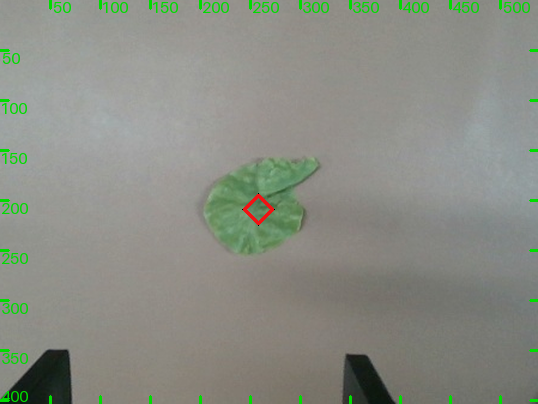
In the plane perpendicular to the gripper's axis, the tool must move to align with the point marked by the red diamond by 35 millimetres right and 17 millimetres up.
